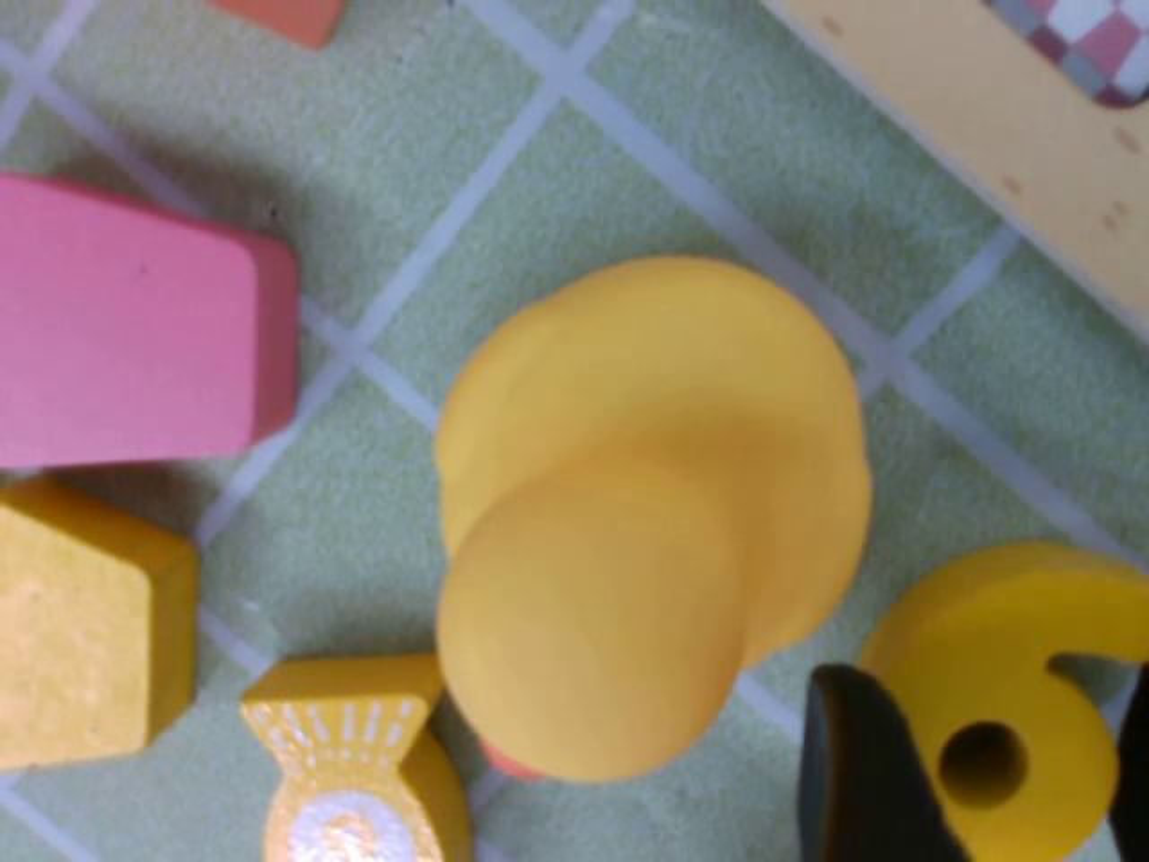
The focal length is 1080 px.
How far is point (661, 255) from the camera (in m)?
0.13
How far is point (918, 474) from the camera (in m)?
0.13
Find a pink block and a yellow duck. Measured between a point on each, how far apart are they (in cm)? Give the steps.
Pink block: at (149, 322), depth ≈ 12.1 cm
Yellow duck: at (656, 489), depth ≈ 10.2 cm
Offset in the image plane ≈ 5.8 cm
Depth offset = 12.1 - 10.2 = 1.9 cm
Straight-line distance = √(offset in the image plane² + depth offset²) = √(5.8² + 1.9²) = 6.1 cm
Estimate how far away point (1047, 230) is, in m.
0.12
